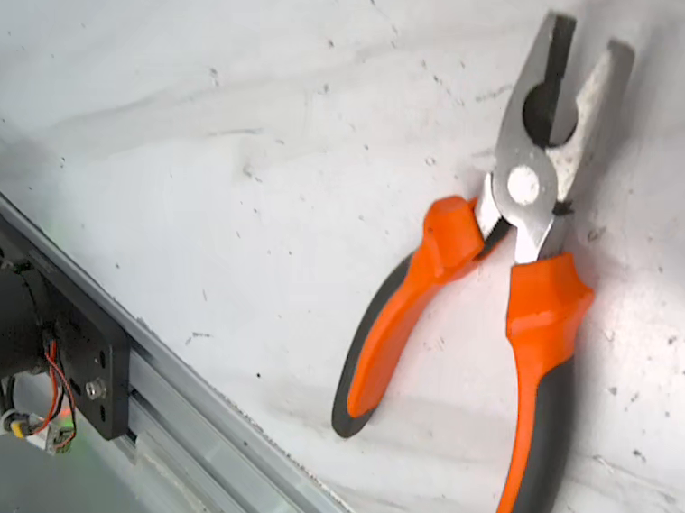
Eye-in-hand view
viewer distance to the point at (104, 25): 34.4cm
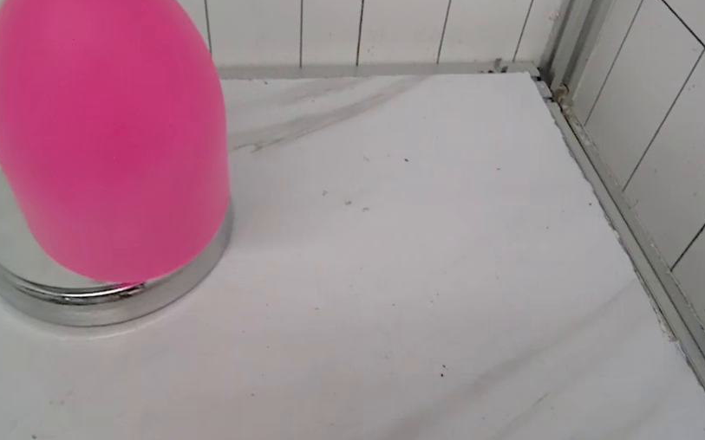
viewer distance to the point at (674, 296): 40.0cm
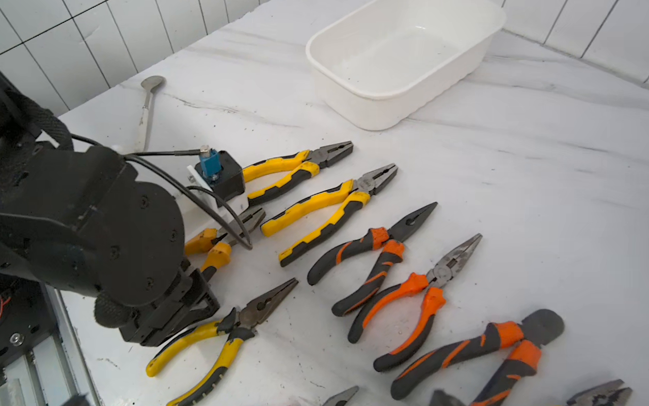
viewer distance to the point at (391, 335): 33.1cm
